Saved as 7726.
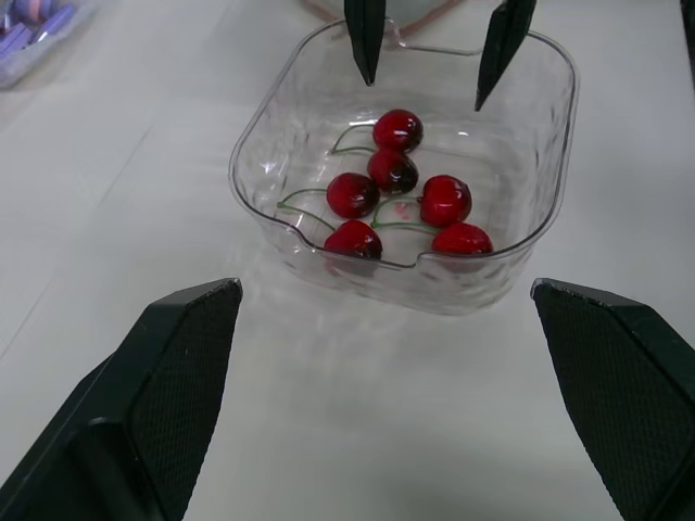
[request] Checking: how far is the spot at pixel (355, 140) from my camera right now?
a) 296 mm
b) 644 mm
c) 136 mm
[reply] a
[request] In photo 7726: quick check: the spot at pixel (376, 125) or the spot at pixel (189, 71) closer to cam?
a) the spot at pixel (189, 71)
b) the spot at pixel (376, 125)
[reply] b
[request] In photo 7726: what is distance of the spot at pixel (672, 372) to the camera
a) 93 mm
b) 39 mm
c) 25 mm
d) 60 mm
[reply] d
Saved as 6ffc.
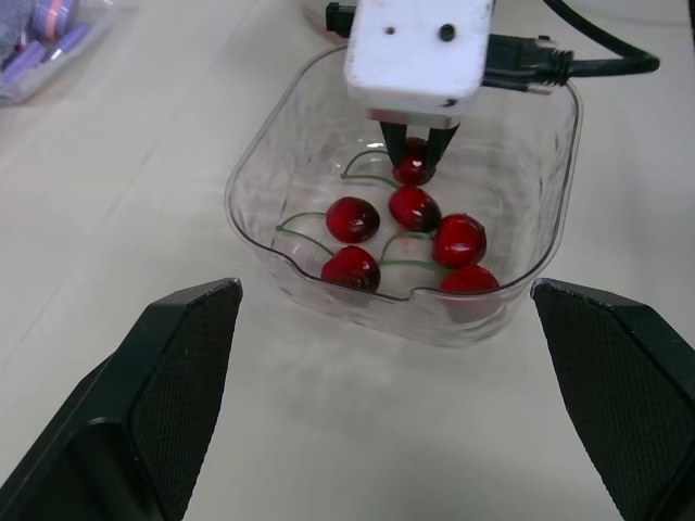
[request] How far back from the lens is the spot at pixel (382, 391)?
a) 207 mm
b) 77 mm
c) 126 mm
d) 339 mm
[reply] a
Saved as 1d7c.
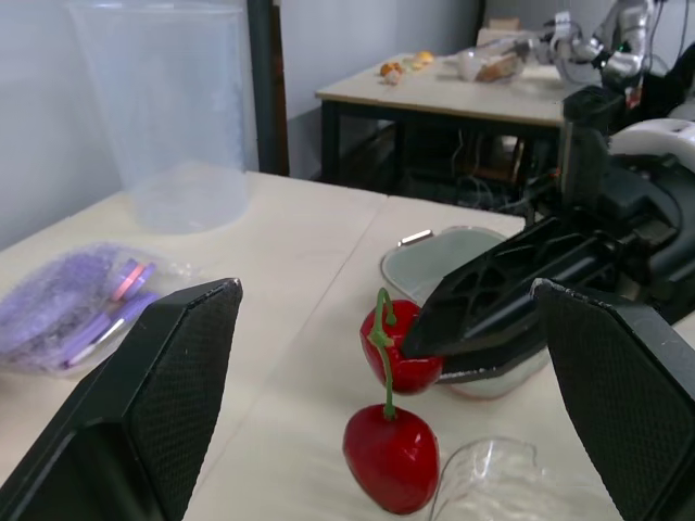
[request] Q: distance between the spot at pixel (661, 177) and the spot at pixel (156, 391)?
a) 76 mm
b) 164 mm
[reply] b
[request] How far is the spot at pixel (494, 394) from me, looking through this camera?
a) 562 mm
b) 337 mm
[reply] b
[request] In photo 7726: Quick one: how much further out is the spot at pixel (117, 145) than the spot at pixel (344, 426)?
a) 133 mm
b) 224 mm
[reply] a
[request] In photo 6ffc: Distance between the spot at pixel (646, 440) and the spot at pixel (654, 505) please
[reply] 9 mm
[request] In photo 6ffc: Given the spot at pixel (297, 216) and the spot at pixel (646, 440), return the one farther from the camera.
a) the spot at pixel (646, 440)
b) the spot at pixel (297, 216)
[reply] b
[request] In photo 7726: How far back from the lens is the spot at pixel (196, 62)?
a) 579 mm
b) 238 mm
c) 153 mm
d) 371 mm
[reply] d
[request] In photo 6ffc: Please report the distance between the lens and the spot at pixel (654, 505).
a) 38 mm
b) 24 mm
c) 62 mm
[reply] c
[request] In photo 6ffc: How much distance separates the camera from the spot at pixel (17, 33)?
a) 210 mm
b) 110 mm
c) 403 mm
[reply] c
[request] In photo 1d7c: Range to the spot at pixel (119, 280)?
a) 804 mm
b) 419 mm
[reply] b
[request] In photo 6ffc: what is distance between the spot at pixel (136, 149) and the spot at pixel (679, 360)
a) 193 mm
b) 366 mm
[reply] b
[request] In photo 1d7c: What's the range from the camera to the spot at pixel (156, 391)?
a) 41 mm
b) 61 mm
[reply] b
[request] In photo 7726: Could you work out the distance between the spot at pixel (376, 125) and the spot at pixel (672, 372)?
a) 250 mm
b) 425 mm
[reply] a
